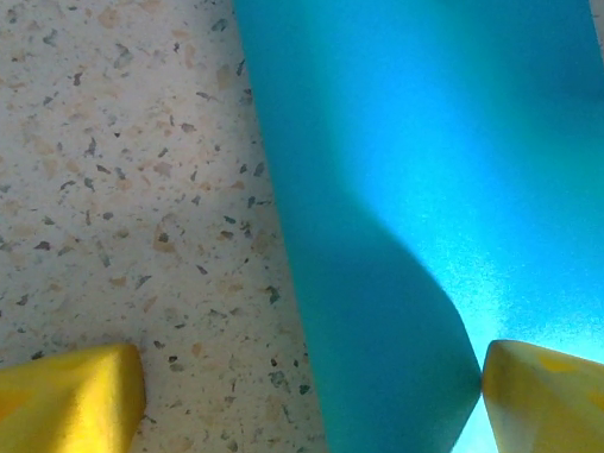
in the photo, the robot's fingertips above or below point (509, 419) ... above
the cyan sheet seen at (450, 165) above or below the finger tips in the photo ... above
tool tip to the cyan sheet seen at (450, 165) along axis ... 2.7 centimeters
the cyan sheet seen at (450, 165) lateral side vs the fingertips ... right
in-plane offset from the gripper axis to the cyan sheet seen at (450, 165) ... right: 3.1 centimeters, then up: 3.2 centimeters
